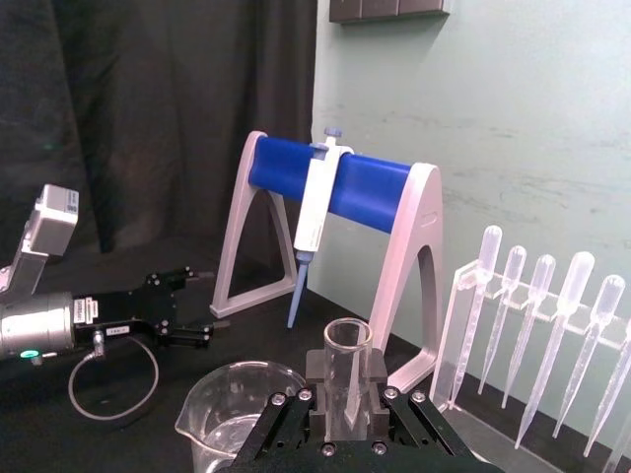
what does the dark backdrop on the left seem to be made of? It looks like black fabric.
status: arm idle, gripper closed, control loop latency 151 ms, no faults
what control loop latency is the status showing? Control loop latency is 151 ms.
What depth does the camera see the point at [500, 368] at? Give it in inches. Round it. approx. 31 in
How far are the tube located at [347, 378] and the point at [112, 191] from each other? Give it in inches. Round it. approx. 30 in
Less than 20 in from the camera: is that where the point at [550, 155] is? no
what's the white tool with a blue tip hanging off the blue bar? a micropipette
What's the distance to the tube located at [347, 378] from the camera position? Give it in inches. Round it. approx. 5 in
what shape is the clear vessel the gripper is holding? a narrow, upright cylinder
